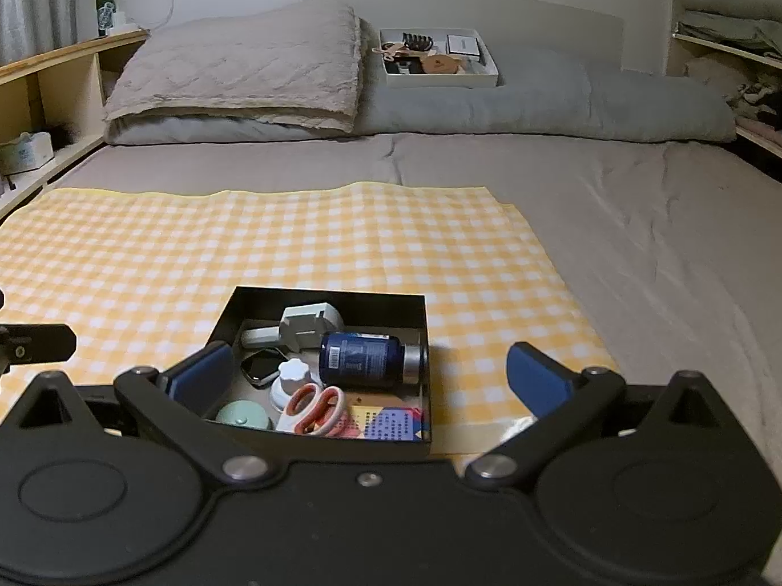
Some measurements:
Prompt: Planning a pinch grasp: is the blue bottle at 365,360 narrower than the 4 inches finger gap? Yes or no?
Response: Yes.

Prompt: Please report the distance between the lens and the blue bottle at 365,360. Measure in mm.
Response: Around 411 millimetres.

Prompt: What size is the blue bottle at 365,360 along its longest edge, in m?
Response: Approximately 0.105 metres.

